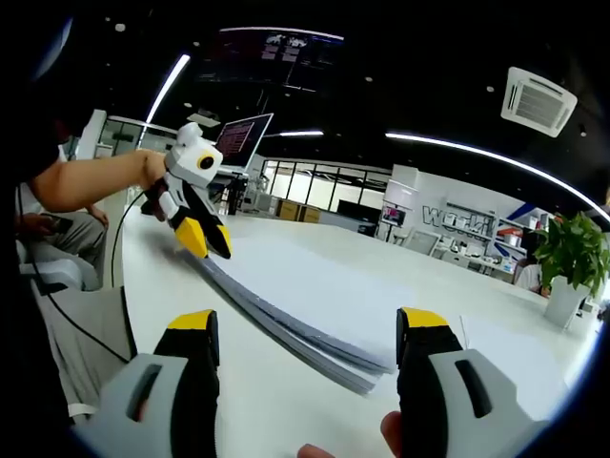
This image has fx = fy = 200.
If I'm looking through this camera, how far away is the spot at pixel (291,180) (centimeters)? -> Approx. 583.6 cm.
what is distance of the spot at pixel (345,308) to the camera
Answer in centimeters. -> Approx. 19.4 cm.
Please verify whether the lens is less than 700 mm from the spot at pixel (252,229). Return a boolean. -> True
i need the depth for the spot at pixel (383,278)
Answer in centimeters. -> Approx. 37.7 cm.
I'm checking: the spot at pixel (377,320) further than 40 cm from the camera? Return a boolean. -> False
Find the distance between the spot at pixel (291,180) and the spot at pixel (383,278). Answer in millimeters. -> Approx. 5676 mm.
